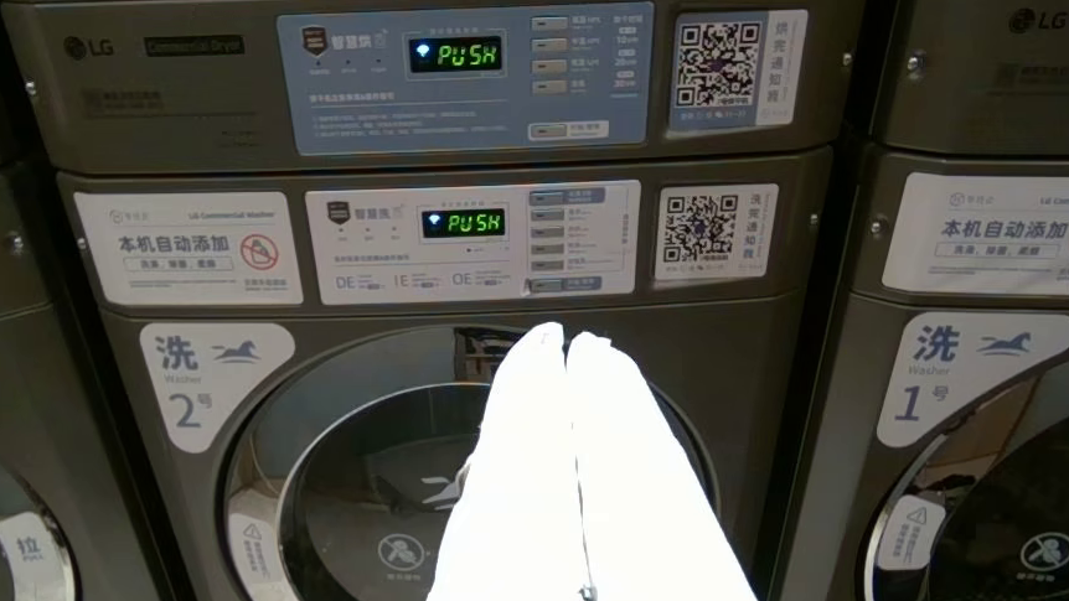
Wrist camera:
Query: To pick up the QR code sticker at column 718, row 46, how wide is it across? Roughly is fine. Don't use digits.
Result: Six centimetres
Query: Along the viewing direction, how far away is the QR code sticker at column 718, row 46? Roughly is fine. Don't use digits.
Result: Sixty-three centimetres
